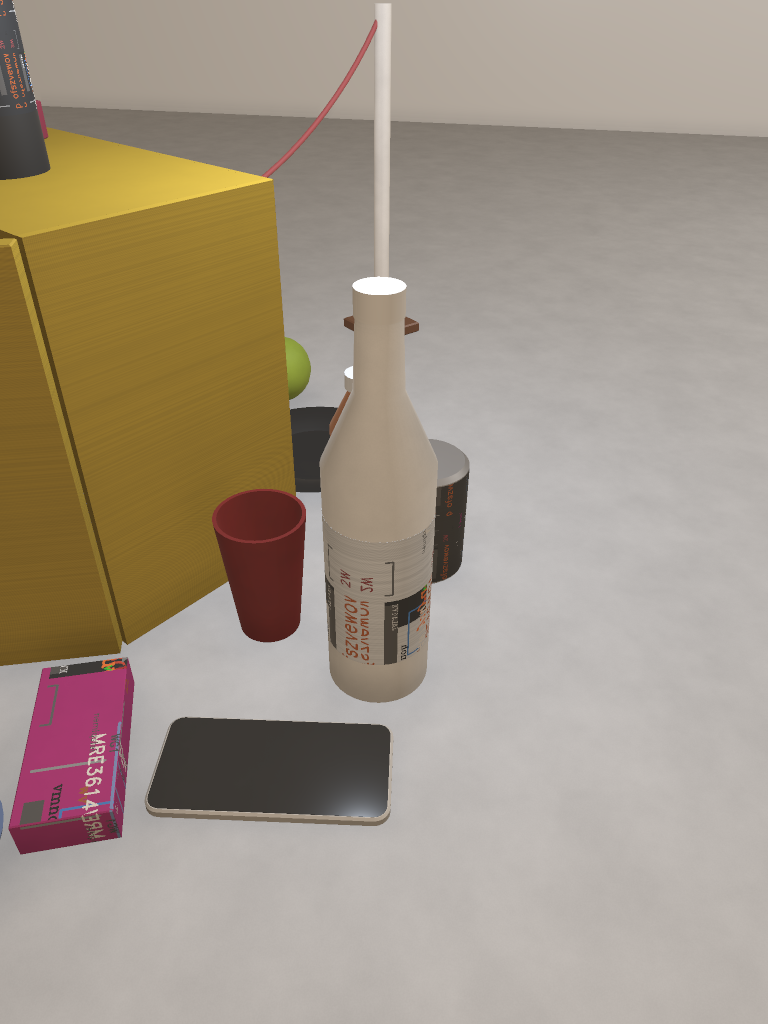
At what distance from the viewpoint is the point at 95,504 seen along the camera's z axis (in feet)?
1.79

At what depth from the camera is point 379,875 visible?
1.530ft

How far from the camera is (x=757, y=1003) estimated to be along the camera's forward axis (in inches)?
16.16

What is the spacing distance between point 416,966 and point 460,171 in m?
1.97

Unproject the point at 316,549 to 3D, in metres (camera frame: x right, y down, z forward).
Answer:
(-0.063, 0.035, 0.723)

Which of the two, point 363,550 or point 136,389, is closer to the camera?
point 363,550

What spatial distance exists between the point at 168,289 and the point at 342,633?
26.3 centimetres

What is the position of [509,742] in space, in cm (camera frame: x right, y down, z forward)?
(8.8, 16.2, 54.6)

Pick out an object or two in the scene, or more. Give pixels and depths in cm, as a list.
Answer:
- cup (263,563): 56.7 cm
- box (75,757): 49.9 cm

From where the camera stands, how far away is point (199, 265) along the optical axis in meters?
0.53

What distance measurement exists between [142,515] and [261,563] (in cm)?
9.9

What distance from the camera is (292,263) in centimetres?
140.1

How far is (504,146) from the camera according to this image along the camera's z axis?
7.522ft

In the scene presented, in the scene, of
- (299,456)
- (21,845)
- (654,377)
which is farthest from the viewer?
(654,377)

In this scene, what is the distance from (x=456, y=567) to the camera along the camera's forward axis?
0.69m

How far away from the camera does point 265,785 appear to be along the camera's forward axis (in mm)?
507

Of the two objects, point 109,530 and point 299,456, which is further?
point 299,456

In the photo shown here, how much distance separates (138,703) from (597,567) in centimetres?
40.8
